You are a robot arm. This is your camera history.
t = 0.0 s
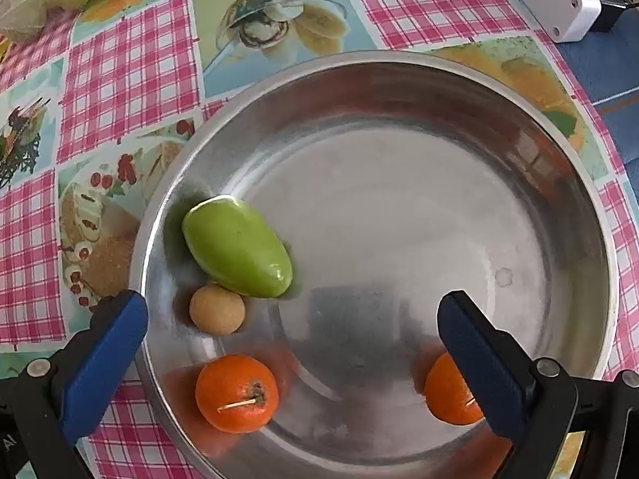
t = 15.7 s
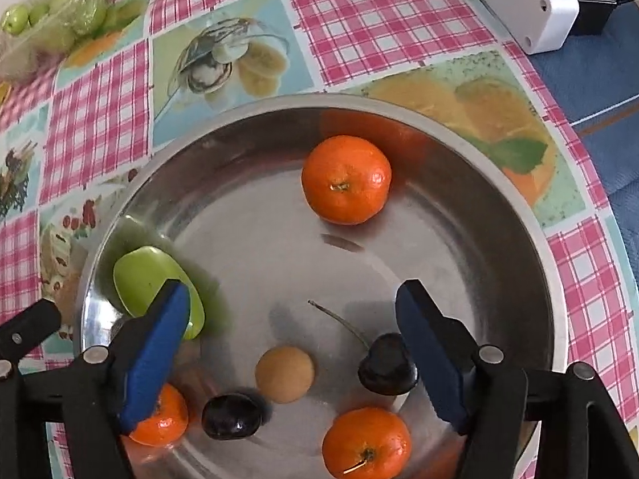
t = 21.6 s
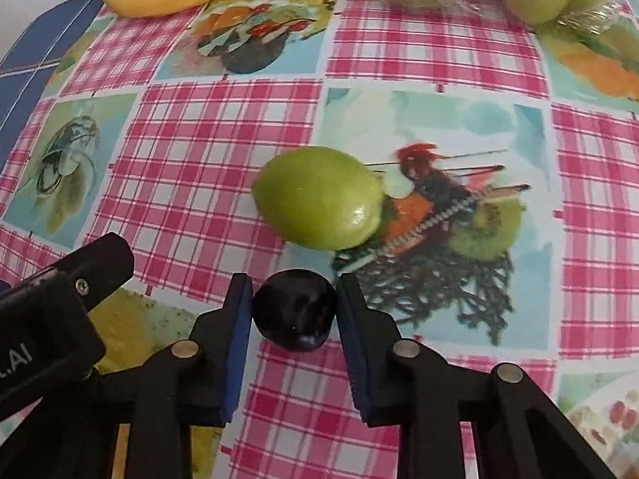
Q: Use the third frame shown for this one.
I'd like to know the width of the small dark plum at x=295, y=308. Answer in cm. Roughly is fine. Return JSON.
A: {"result_cm": 3}
